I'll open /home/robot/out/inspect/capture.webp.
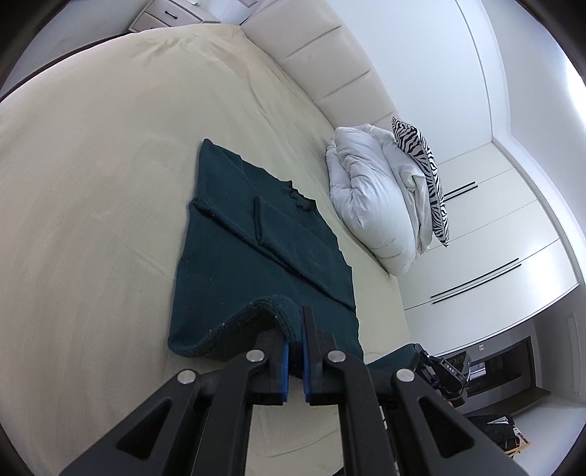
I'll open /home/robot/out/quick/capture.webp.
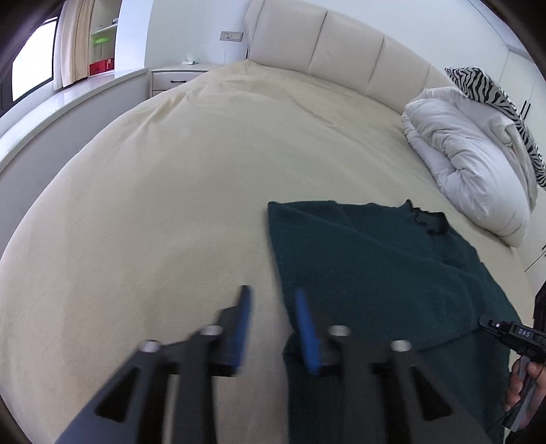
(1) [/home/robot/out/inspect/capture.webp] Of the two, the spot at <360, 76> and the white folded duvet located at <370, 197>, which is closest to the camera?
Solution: white folded duvet located at <370, 197>
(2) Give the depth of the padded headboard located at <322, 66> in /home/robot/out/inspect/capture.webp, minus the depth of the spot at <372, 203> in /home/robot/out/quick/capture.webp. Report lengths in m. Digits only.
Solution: 0.970
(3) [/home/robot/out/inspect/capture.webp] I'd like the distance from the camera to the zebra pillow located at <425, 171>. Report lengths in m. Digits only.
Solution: 0.696
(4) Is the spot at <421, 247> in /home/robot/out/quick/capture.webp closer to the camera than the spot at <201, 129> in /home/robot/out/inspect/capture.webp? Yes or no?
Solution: Yes
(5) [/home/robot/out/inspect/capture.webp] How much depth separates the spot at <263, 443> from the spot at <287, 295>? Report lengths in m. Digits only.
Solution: 0.157
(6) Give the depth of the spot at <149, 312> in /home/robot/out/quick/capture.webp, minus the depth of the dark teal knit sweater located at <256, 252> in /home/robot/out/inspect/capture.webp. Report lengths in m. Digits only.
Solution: -0.203
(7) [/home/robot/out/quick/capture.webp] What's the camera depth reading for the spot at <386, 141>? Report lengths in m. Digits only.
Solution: 0.560
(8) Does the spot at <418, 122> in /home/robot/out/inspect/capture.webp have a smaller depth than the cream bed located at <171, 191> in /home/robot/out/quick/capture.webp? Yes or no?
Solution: No
